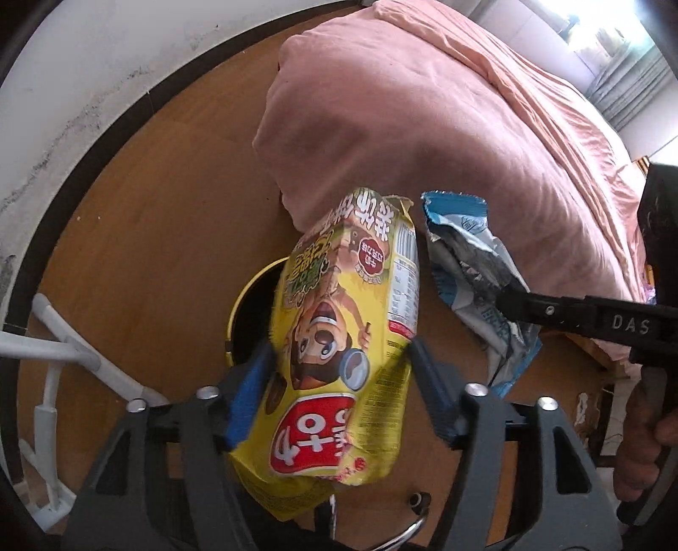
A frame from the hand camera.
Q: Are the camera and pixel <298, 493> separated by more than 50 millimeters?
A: yes
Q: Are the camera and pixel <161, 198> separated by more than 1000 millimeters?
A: no
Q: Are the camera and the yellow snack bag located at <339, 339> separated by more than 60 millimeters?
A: yes
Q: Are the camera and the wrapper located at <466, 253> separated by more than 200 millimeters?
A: no
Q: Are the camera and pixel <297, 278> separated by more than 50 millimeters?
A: yes
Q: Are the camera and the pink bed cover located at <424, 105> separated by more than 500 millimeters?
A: no
